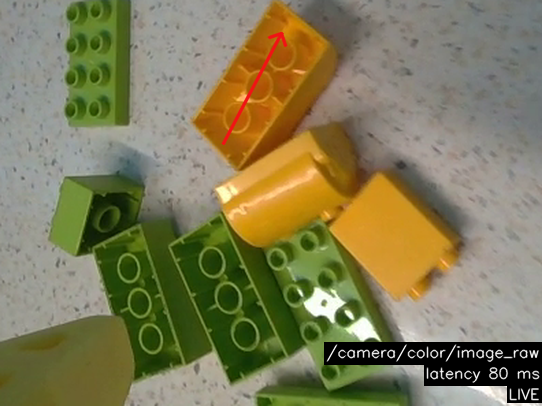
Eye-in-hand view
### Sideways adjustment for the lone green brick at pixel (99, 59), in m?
Left 0.126 meters.

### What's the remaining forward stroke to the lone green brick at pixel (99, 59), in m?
0.185 meters.

